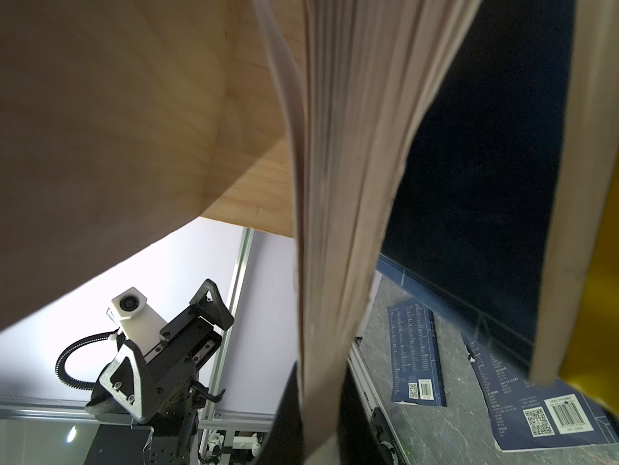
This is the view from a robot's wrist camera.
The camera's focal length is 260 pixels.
Q: Can you measure point 342,429 to point 581,155 in inches? No need to be exact. Reply in plain English.
A: Approximately 3 inches.
Q: Range to point 52,412 in inches? No need to be exact. Reply in plain English.
A: Roughly 28 inches from the viewpoint.
Q: From this vantage point, how far off is point 36,241 in inches? No need to be exact. Reply in plain English.
A: About 3 inches.
Q: In this picture, how far from the camera is point 122,73 in inches? No need to be exact. Reply in plain English.
A: Somewhere near 4 inches.
